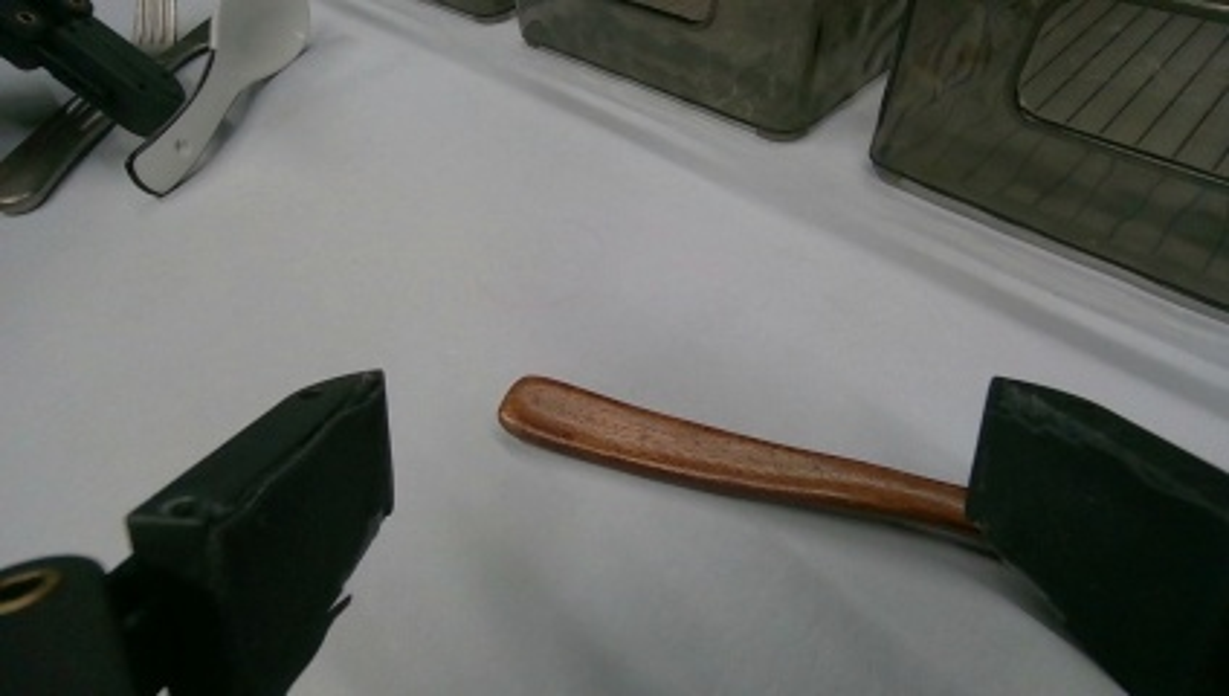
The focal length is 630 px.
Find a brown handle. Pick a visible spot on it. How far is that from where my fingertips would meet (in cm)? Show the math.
Where the fingertips would meet: pixel (663, 384), depth ≈ 11.2 cm
Brown handle: pixel (575, 421), depth ≈ 14.4 cm
Ahead = object depth − fingertip depth = 14.4 − 11.2 = 3.2 cm
Right of the fingertips ≈ -1.8 cm
Down from the fingertips ≈ 1.0 cm
Distance = √(ahead² + right² + down²) = √(3.2² + (-1.8)² + 1.0²) = 3.8 cm
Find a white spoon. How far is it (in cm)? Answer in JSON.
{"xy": [242, 65], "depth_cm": 27.2}
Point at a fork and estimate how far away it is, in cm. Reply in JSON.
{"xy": [65, 137], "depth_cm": 25.7}
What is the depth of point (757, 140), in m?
0.219
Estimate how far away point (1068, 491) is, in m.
0.070
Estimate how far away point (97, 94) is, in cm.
23.5
